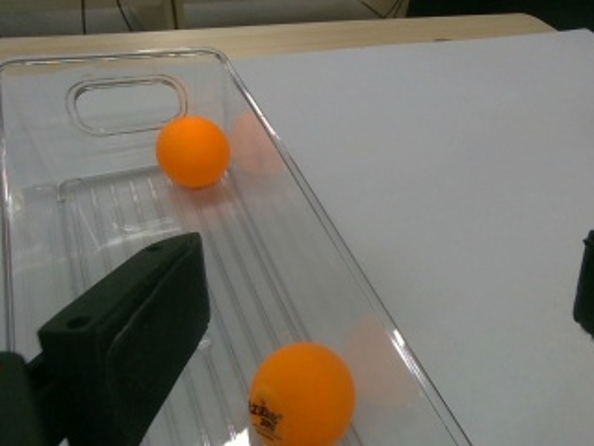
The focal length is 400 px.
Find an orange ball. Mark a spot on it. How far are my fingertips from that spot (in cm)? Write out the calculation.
Where the fingertips would meet: pixel (385, 250), depth: about 11.4 cm
Orange ball: pixel (193, 149), depth: about 21.7 cm
Ahead = object depth - fingertip depth = 21.7 - 11.4 = 10.3 cm
Right of the fingertips: about -9.4 cm
Down from the fingertips: about -4.7 cm
Total distance = sqrt(ahead^2 + right^2 + down^2) = sqrt(10.3^2 + (-9.4)^2 + (-4.7)^2) = 14.7 cm
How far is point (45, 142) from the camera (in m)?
0.20
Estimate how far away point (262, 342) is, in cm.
19.1
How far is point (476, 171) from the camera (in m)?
0.31
